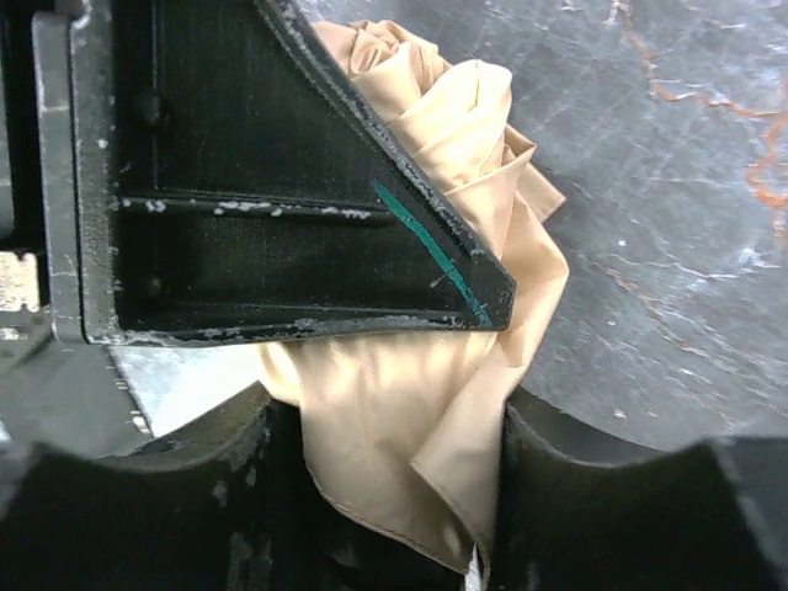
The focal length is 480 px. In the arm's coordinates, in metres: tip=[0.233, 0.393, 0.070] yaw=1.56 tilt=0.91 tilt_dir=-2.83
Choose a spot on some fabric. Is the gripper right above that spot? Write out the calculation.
Fabric: at (403, 409)
Spot straight below the gripper: (436, 334)
Gap right in the picture ≈ 0.020 m (as if seen from straight overhead; perspective puts the point's pixel left of the landing spot)
Gap up in the picture ≈ -0.006 m
Picture right, in the arm's axes = (cos(yaw), sin(yaw)) = (cos(1.56), sin(1.56)) = (0.011, 1.000)
Picture up, in the arm's axes = (-sin(yaw), cos(yaw)) = (-1.000, 0.011)
Move = gap right * picture right + gap up * picture up = 0.020 * (0.011, 1.000) + (-0.006) * (-1.000, 0.011) = (0.006, 0.020) m
New position = tip + move = (0.233, 0.393) + (0.006, 0.020) = (0.239, 0.413) m
Distance to move = sqrt(0.006^2 + 0.020^2) = 0.021 m
Lined up (within 0.02 m)? 0.021 >= 0.02, so no
